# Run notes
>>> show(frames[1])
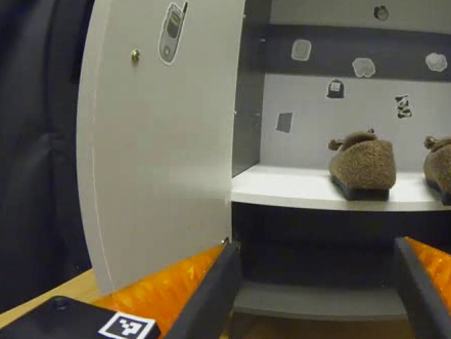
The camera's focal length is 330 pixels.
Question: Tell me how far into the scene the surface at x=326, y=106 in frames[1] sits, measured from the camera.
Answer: 63.1 centimetres.

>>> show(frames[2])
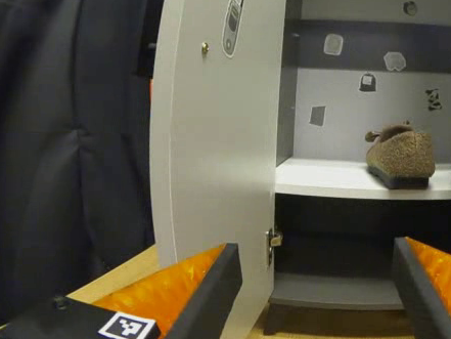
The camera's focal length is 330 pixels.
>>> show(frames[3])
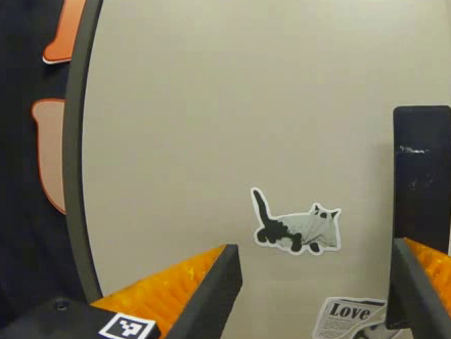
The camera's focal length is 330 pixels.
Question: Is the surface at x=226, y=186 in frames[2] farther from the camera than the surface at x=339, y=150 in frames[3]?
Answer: Yes.

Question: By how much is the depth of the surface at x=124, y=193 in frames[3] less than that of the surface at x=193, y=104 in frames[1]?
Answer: 11.4 centimetres.

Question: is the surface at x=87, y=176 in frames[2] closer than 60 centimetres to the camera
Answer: No.

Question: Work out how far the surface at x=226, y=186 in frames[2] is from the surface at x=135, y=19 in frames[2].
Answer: 88.7 centimetres.

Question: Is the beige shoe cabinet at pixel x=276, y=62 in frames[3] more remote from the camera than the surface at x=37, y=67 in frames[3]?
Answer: No.

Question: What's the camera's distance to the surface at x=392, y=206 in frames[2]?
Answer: 68.4 centimetres.

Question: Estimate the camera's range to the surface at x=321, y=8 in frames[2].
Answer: 59.1 centimetres.

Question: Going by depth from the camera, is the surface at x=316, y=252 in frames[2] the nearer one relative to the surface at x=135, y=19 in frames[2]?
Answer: Yes.

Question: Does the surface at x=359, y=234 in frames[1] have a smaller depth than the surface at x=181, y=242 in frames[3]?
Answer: No.

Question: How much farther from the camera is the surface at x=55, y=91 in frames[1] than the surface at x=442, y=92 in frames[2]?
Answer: 36.8 centimetres.

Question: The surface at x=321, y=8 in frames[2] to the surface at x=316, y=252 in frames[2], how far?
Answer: 60.6 centimetres.

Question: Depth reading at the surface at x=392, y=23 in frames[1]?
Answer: 54.6 centimetres.

